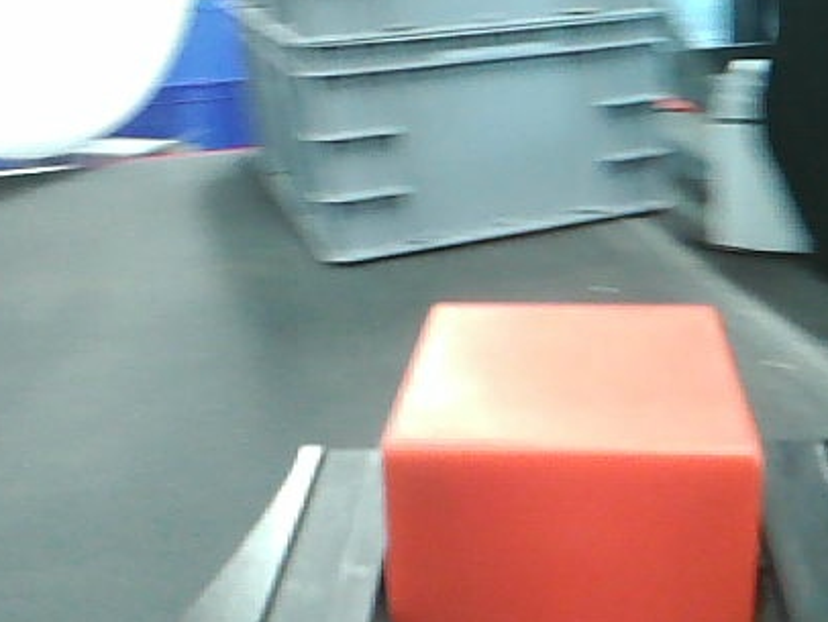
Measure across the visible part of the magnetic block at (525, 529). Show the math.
Real size: about 3.2 cm
Edge pixels: (386, 529), (761, 529)
Apparent size = 761 - 386 = 375 px
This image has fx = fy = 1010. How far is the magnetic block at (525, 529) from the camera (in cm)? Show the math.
Distance from the camera = focal length * real size / apparent size = 1010 * 3.2 / 375 = 8.6 cm
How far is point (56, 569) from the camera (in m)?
0.570
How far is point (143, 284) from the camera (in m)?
0.994
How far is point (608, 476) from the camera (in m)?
0.085
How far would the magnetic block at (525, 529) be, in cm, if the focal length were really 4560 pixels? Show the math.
Distance from the camera = focal length * real size / apparent size = 4560 * 3.2 / 375 = 38.9 cm
